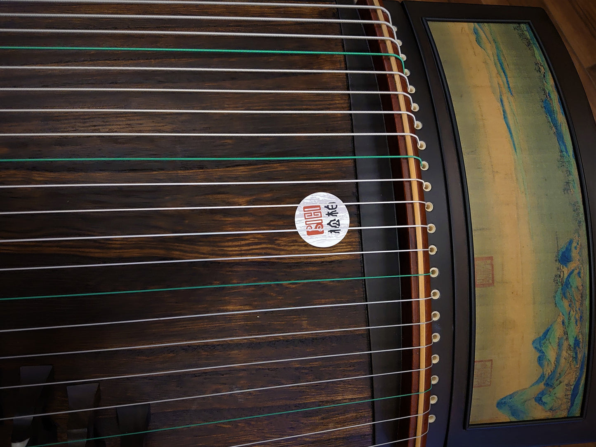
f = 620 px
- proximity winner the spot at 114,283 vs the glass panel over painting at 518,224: spot at 114,283
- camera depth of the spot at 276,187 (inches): 14
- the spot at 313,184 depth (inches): 14
